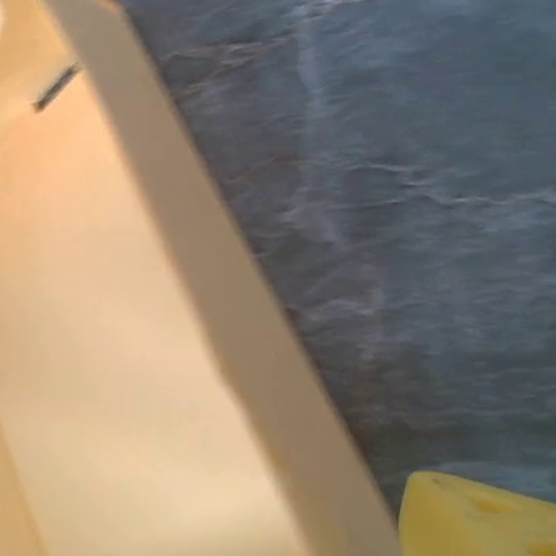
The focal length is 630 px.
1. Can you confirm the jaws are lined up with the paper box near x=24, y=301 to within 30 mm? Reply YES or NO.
NO
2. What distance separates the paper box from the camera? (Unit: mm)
178 mm
